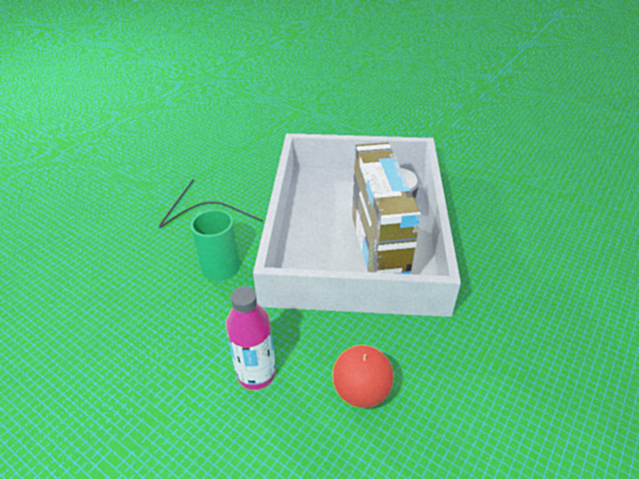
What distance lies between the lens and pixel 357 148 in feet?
2.685

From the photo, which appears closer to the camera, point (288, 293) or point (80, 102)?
point (288, 293)

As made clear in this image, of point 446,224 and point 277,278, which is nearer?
point 277,278

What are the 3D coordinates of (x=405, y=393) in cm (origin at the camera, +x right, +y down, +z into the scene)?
(11.6, 20.7, 66.2)

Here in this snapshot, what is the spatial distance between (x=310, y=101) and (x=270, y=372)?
2.722 feet

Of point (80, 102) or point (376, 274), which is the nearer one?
point (376, 274)

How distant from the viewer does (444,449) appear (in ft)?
1.986

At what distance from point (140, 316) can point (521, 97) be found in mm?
1087

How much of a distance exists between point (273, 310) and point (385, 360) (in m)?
0.215

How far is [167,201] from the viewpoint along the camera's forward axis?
3.208 feet

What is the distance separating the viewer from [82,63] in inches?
58.27

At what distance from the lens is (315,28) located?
168.4cm

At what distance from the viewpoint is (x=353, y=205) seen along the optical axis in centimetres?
89.7

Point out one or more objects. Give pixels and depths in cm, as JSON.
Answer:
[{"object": "box", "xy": [383, 211], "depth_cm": 69.5}, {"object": "bottle", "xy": [251, 340], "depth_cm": 59.4}, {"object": "mug", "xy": [216, 246], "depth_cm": 76.7}]

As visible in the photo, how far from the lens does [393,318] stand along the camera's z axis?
75.6cm

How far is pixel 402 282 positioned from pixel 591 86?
3.287 feet

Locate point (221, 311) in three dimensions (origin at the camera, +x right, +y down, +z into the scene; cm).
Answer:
(-15.3, 11.3, 76.8)

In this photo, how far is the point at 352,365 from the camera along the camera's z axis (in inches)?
24.14
